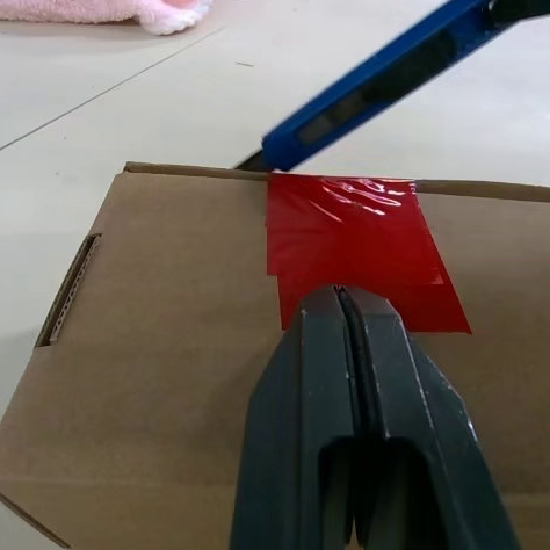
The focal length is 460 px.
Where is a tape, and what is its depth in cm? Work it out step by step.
Location: (357, 243)
Opposite edges: (267, 251), (439, 254)
Apparent size = √((439 - 267)² + (254 - 251)²) = 172 px
True size ≈ 4.5 cm
Depth = focal length · true size / apparent size = 460 · 4.5 / 172 = 12.0 cm
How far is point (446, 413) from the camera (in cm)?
6.0
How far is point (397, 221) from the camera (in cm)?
12.9
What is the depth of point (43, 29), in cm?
33.0
